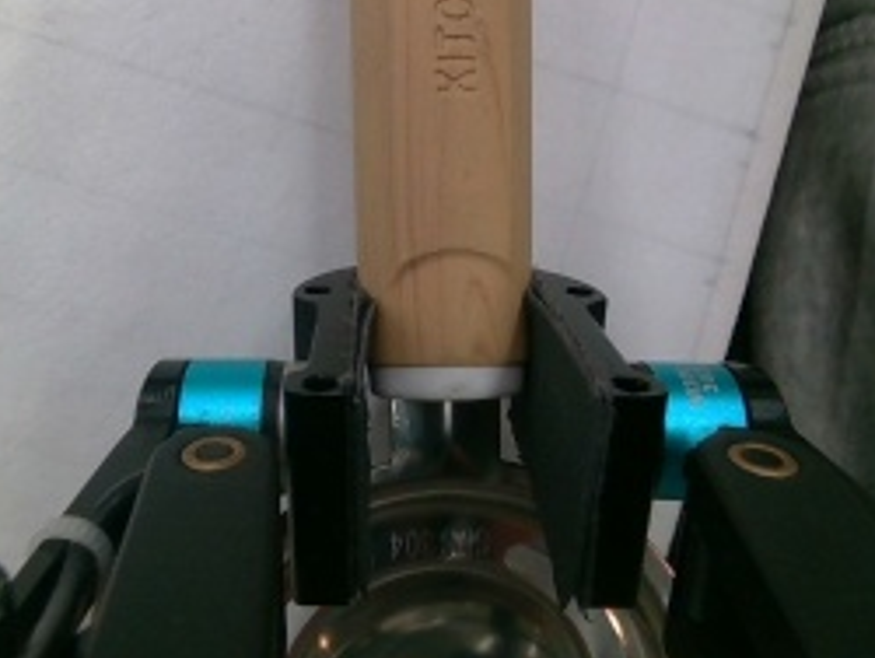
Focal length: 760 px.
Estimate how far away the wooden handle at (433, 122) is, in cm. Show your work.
True span ≈ 2.1 cm
Edge pixels: (355, 122), (530, 122)
Span in the image = 530 − 355 = 175 px
Depth = focal length × true span ÷ span in the image = 760 × 2.1 ÷ 175 = 9.1 cm
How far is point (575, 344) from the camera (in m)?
0.079
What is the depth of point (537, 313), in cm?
8.8
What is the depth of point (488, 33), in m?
0.088
